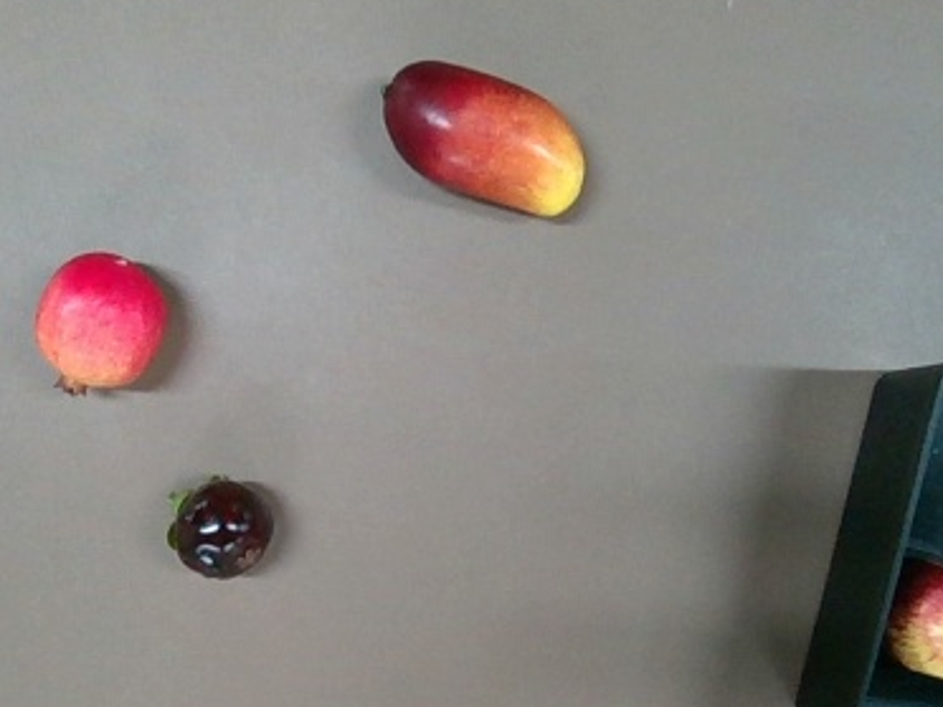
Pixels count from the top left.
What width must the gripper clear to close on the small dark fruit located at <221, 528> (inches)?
2.3 in.
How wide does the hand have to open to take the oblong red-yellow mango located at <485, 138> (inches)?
2.5 in.
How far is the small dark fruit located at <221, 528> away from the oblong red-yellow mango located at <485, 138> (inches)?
10.6 in.
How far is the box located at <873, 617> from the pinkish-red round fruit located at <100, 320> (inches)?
17.9 in.
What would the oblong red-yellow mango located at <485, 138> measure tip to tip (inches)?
4.7 in.
